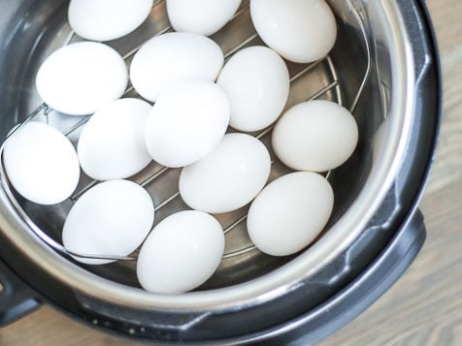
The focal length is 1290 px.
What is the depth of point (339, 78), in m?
0.765
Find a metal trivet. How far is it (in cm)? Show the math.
Pixel: (229, 47)
Opposite edges: (28, 225), (351, 4)
Size in the image = sqrt((351 - 28)**2 + (225 - 4)**2) = 391 px
Actual size ~ 23.4 cm
Depth = focal length * actual size / size in the image = 1290 * 23.4 / 391 = 77.2 cm
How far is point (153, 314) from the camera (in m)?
0.641
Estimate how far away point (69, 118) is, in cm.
76.5
